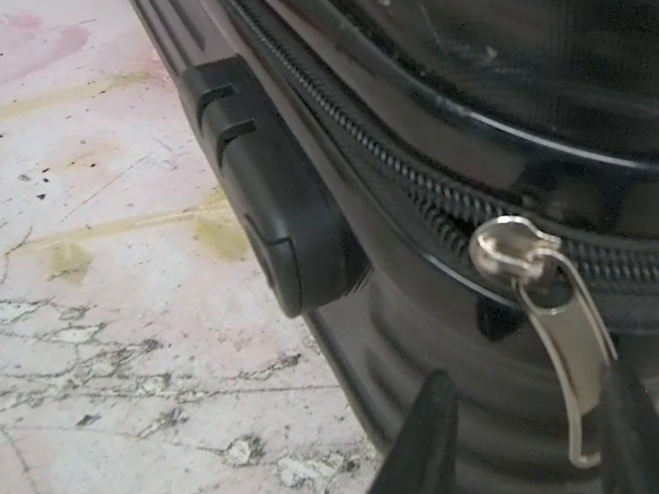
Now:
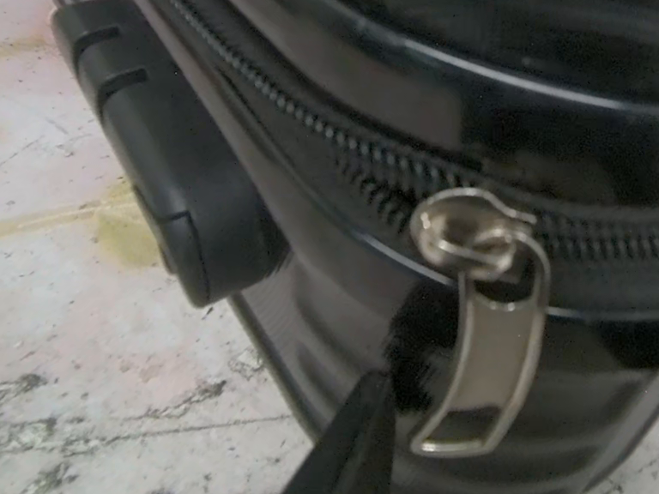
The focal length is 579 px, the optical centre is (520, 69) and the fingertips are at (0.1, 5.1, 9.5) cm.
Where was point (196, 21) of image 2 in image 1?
[311, 88]
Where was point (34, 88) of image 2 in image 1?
[144, 113]
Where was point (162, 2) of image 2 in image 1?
[277, 68]
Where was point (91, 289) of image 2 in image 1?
[193, 276]
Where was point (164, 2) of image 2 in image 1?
[280, 68]
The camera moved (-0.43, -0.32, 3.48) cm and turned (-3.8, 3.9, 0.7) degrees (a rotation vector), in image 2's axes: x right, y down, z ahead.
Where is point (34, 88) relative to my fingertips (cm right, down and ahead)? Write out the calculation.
Match in image 1: (144, 113)
Lens distortion: small
Without the rotation = (144, 113) rotated by (3.8, -3.9, -0.7) degrees = (87, 81)
Disparity in x = 87 - 34 = 53 px
Pixels from centre = 87 - 520 = -433 px
Depth = (focal length * move right - pixels from centre * move ahead) / disparity = (579 * (-0.43) - (-433) * 3.48) / 53 = (-248.97 - (-1506.84)) / 53 = 1257.87 / 53 = 23.7 cm
Right of the camera = (x - centre x) * depth / focal length = (34 - 520) * 23.7 / 579 = -19.9 cm
Down from the camera = (y - centre y) * depth / focal length = (88 - 69) * 23.7 / 579 = 0.8 cm
From the fingertips = (right, down, depth) - fingertips = (-19.9, 0.8, 23.7) - (0.1, 5.1, 9.5) = (-20.0, -4.3, 14.2) cm
Is that point where the fingertips would close? no
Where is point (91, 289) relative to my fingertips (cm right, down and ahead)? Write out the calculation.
Match in image 1: (193, 276)
Lens distortion: small
Without the rotation = (193, 276) rotated by (3.8, -3.9, -0.7) degrees = (149, 245)
Disparity in x = 149 - 91 = 58 px
Pixels from centre = 149 - 520 = -371 px
Depth = (focal length * move right - pixels from centre * move ahead) / disparity = (579 * (-0.43) - (-371) * 3.48) / 58 = (-248.97 - (-1291.08)) / 58 = 1042.11 / 58 = 18.0 cm
Right of the camera ~ -13.4 cm
Down from the camera ~ 6.4 cm
From the fingertips = (right, down, depth) - fingertips = (-13.4, 6.4, 18.0) - (0.1, 5.1, 9.5) = (-13.5, 1.3, 8.5) cm
Is that point where the fingertips would close? no
